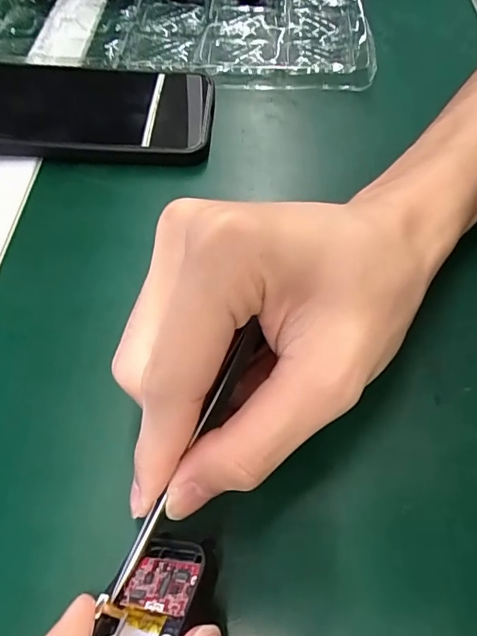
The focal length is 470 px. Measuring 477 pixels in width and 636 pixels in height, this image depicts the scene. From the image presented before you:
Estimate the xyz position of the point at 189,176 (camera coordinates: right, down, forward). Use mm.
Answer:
(-29, -85, 281)

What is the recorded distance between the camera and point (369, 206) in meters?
0.176

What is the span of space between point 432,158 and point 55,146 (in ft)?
0.661

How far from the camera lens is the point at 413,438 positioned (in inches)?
7.46

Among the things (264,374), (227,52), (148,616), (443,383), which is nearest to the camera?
(148,616)

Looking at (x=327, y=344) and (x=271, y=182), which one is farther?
(x=271, y=182)

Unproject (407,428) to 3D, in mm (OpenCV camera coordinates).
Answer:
(69, 45, 192)

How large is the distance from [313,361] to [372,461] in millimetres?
63

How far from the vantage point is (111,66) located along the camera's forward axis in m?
0.320

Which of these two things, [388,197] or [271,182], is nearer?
[388,197]

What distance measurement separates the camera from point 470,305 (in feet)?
0.722

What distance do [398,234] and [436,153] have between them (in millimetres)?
61

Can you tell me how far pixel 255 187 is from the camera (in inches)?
10.49

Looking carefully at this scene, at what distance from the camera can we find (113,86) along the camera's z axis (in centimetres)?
29.9

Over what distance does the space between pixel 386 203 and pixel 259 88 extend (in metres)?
0.177

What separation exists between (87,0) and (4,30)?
0.234 ft

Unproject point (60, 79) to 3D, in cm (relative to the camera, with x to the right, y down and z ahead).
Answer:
(-11.3, -15.3, 30.3)

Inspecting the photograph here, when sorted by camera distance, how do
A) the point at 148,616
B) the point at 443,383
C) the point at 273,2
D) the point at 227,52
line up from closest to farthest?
the point at 148,616, the point at 443,383, the point at 227,52, the point at 273,2

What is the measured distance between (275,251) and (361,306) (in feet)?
0.117

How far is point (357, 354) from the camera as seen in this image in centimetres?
15.1

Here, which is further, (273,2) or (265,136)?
(273,2)

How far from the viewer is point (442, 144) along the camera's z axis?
8.26 inches

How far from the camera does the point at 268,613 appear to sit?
0.530ft
